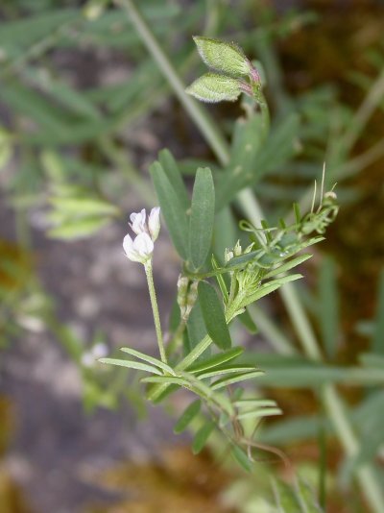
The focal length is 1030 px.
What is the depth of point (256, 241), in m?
0.122
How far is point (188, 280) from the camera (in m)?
0.129
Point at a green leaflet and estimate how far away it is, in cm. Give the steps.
Position in the image: (202, 217)
Edge pixels: (197, 270), (205, 167)
Apparent span = sqrt((205 - 197)^2 + (270 - 167)^2) = 103 px
True span: about 1.3 cm
Distance from the camera = focal length * true span / apparent span = 1030 * 1.3 / 103 = 13.0 cm
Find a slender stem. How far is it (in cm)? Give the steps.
Position in the image: (155, 309)
Edge pixels: (147, 260), (164, 362)
Apparent span = sqrt((164 - 147)^2 + (362 - 260)^2) = 103 px
True span: about 1.2 cm
Distance from the camera = focal length * true span / apparent span = 1030 * 1.2 / 103 = 12.0 cm
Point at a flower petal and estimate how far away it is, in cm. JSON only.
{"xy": [155, 222], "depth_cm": 12.3}
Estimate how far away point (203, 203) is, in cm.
13.1
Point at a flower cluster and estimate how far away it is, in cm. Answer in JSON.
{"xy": [142, 235], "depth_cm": 12.1}
